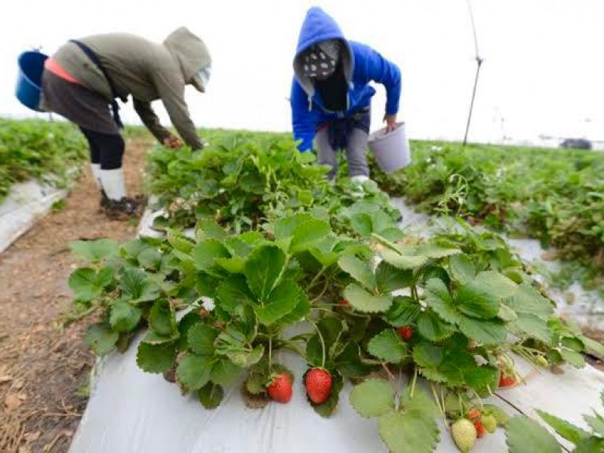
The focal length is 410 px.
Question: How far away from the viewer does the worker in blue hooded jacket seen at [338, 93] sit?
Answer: 1.95 meters

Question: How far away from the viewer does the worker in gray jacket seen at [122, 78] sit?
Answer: 1.94 meters

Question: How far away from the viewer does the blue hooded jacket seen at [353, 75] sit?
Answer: 1.93 meters

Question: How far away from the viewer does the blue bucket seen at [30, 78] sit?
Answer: 2.07 meters

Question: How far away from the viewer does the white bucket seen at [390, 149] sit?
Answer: 2.26 meters

